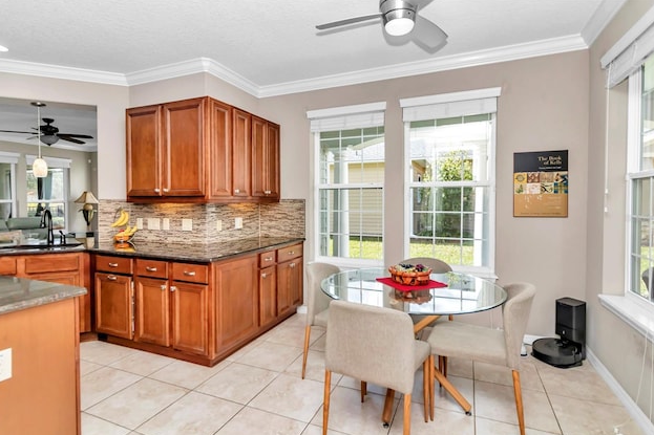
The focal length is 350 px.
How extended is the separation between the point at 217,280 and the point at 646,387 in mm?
2951

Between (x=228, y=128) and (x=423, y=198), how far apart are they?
2.12m

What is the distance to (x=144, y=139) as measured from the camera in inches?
135

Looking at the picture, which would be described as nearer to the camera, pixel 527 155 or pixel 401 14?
pixel 401 14

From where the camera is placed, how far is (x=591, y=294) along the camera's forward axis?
292cm

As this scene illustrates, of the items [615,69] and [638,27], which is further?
[615,69]

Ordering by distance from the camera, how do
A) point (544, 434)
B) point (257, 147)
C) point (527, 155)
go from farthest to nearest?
point (257, 147)
point (527, 155)
point (544, 434)

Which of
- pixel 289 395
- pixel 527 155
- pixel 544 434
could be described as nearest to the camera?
pixel 544 434

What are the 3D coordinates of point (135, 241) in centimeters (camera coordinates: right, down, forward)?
(-210, 27, 383)

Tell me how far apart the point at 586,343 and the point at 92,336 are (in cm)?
453

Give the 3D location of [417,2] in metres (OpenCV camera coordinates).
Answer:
(0.51, -1.21, 1.96)

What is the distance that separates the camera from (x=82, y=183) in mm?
8329

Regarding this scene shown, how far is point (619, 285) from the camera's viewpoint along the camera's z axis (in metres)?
2.62

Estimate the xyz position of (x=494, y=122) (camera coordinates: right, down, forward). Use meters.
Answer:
(1.62, -0.92, 3.35)

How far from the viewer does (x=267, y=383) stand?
261 centimetres

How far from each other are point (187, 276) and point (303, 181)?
5.96 ft

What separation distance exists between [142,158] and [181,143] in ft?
1.66

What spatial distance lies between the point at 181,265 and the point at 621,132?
3584 mm

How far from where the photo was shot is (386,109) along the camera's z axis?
3728 mm

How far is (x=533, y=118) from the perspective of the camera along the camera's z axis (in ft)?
10.5

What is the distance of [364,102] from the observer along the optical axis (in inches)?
151

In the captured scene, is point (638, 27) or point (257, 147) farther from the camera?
point (257, 147)

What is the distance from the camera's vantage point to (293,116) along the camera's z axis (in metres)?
4.20
